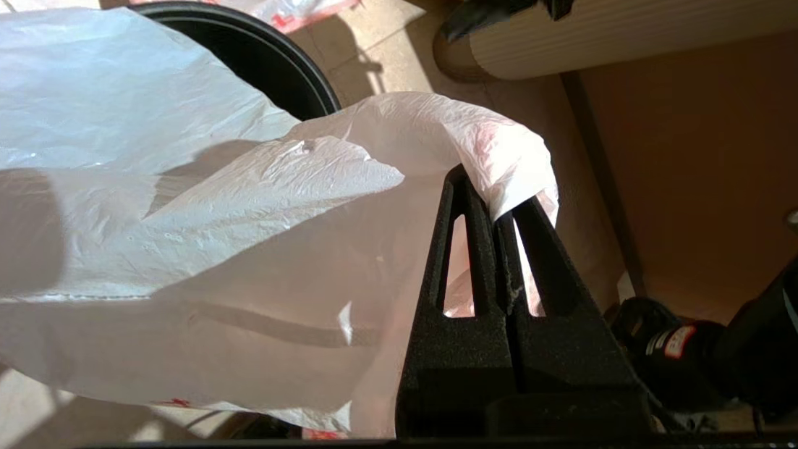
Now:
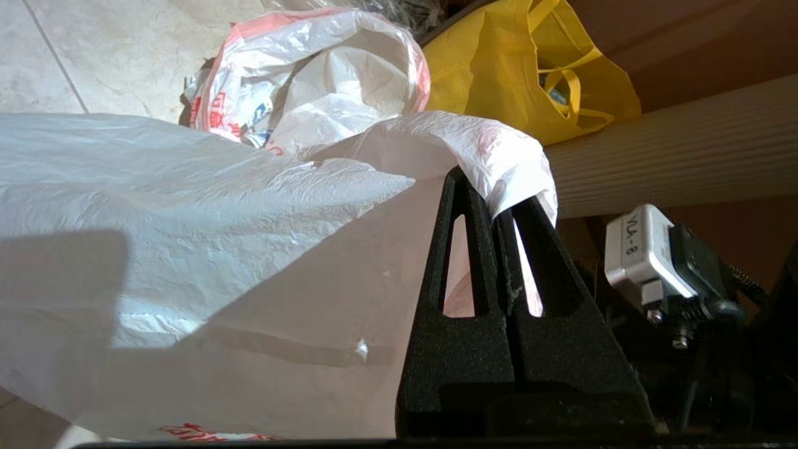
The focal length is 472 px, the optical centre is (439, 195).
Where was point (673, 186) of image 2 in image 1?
[682, 25]
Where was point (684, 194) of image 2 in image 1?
[692, 34]
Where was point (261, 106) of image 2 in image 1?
out of view
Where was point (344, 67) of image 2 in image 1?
out of view
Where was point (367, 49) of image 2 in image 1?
out of view
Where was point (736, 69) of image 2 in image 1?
out of view
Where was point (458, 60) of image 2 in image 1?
out of view
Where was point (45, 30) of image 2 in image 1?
out of view
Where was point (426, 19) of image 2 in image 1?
out of view
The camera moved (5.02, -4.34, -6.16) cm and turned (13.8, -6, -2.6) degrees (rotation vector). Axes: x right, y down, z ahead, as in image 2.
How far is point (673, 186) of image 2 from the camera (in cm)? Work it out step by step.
Match in image 1: (682, 25)
Lens distortion: small
Without the rotation = (682, 25) rotated by (-13.8, 6, 2.6) degrees = (738, 151)
Shift in x = 738 - 673 = 65 px
Pixels from centre = 738 - 439 = 299 px
Depth = (focal length * move right - pixels from centre * move ahead) / shift = (472 * 5.02 - 299 * (-6.16)) / 65 = (2369.44 - (-1841.84)) / 65 = 4211.28 / 65 = 64.8 cm
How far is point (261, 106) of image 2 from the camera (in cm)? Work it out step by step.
Match in image 1: out of view, so can't triangulate
Estimated depth ~ 66.3 cm
